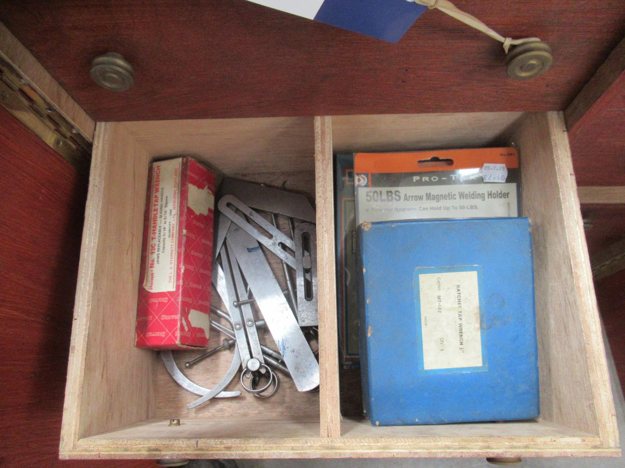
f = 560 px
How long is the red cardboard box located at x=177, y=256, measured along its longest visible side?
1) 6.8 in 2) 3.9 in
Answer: 1) 6.8 in
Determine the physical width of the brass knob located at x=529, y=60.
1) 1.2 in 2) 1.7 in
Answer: 1) 1.2 in
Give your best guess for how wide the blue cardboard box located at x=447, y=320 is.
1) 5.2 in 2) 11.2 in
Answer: 1) 5.2 in
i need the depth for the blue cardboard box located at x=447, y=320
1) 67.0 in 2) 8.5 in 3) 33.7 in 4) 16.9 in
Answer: 4) 16.9 in
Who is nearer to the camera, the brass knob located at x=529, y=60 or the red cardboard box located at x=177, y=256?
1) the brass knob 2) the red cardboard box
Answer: 1) the brass knob
